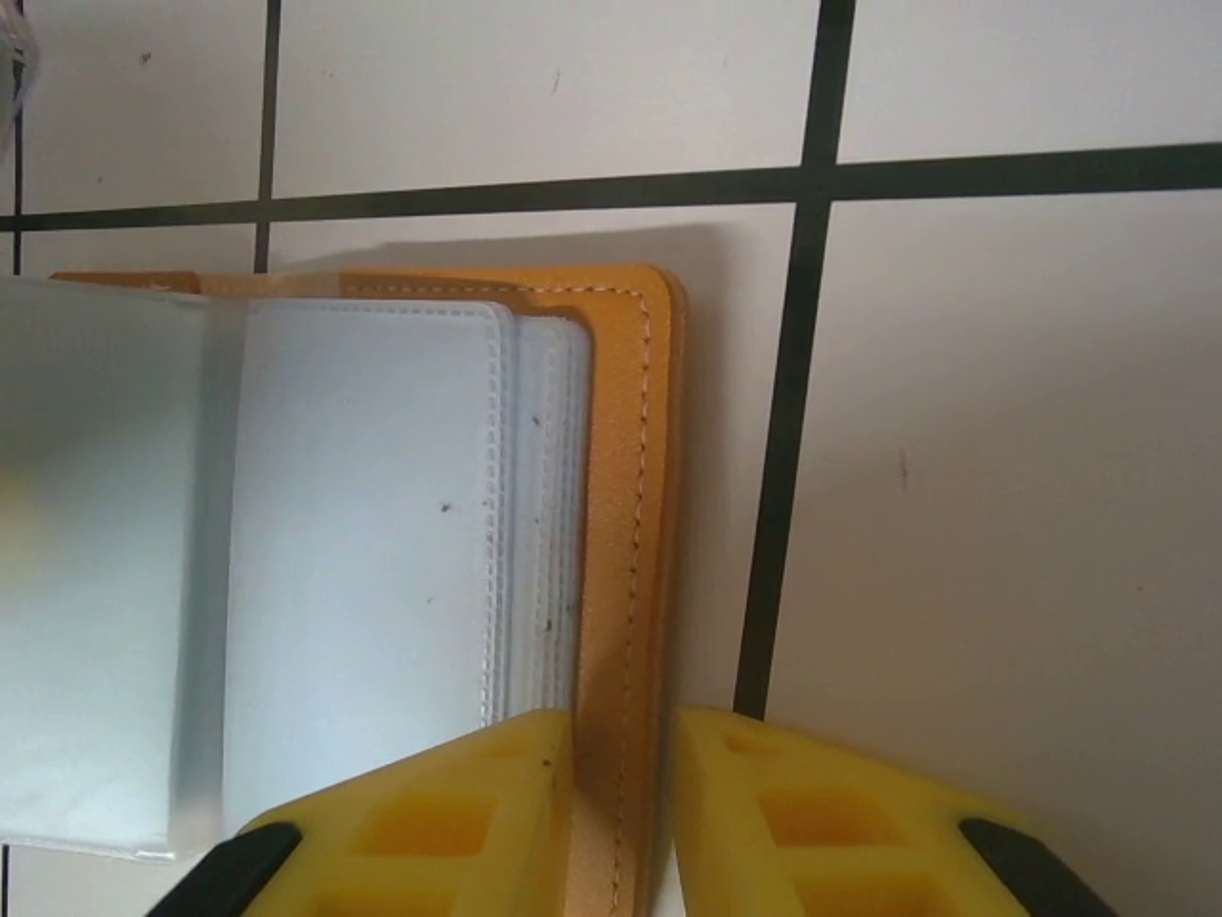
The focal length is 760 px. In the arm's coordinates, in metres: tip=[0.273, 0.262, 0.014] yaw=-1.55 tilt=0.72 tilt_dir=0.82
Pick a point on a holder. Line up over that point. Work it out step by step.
Holder: pixel (631, 574)
Spot straight below the gripper: (627, 744)
Offset right in the image ≈ 0.002 m
Offset up in the image ≈ 0.021 m
Image right, in the arm's axes = (cos(yaw), sin(yaw)) = (cos(-1.55), sin(-1.55)) = (0.021, -1.000)
Image up, in the arm's axes = (-sin(yaw), cos(yaw)) = (1.000, 0.021)
Move = offset right * image right + offset up * image up = 0.002 * (0.021, -1.000) + 0.021 * (1.000, 0.021) = (0.021, -0.002) m
Goal = tip + move = (0.273, 0.262) + (0.021, -0.002) = (0.294, 0.260) m
Length of the move = sqrt(0.021^2 + (-0.002)^2) = 0.021 m
Lined up to begin with (within 0.02 m)? 0.021 >= 0.02, so no
